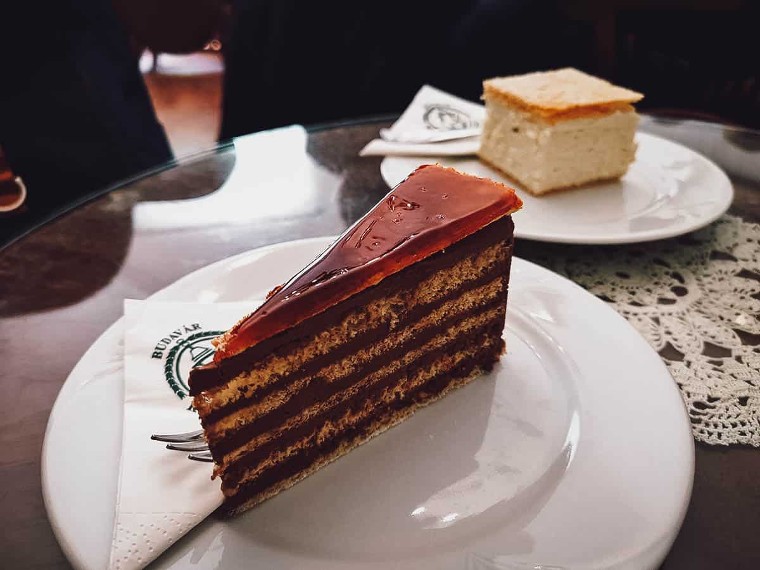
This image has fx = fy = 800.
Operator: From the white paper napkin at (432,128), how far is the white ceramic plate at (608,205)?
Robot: 4.7 inches
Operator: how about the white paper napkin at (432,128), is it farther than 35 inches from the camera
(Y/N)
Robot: N
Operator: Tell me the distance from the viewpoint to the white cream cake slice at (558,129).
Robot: 16.2 inches
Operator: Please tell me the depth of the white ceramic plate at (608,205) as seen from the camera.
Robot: 16.1 inches
